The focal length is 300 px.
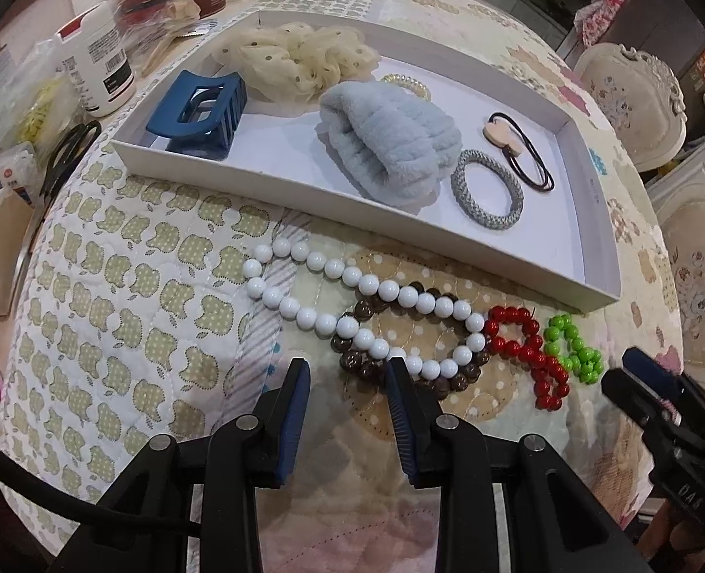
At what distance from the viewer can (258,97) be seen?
165 millimetres

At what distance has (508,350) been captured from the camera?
13.8 centimetres

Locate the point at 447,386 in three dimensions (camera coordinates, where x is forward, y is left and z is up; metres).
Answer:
(0.127, -0.044, -0.047)

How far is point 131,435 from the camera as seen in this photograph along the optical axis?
100 mm

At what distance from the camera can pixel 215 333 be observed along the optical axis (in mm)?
125

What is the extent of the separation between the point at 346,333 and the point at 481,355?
6.9cm

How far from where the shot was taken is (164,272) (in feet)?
0.423

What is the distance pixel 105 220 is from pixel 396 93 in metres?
0.186

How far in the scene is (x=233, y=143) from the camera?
158 millimetres

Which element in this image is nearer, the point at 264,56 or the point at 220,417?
the point at 220,417

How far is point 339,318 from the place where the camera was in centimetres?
13.7

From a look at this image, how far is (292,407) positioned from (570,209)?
254mm

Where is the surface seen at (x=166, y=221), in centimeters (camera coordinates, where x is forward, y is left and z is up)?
(13.7, 10.2, 3.6)

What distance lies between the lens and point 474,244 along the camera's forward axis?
0.127m

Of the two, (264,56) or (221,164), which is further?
(264,56)

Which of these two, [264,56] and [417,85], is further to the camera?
[417,85]

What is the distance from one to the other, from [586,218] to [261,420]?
10.34 inches

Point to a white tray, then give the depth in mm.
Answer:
(598, 238), 167 mm
